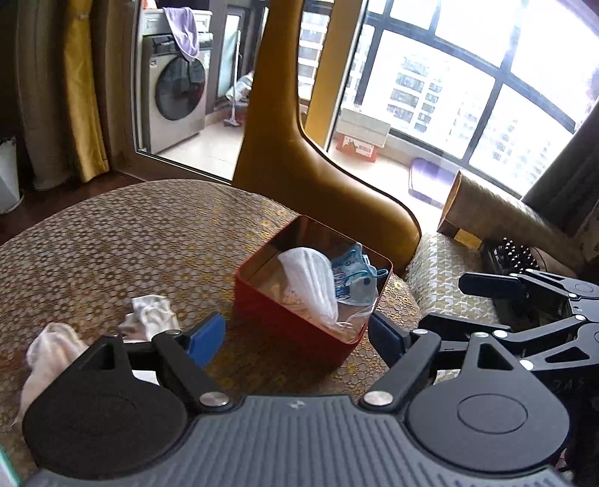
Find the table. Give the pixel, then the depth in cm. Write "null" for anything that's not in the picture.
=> (x=112, y=244), 43 centimetres
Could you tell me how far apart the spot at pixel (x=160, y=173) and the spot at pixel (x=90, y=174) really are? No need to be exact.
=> ~46 centimetres.
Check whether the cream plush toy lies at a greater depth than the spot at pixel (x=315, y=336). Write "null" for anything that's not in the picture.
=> null
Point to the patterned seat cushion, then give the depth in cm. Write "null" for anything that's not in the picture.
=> (x=446, y=274), 62 centimetres
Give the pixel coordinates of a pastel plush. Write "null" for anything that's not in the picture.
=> null
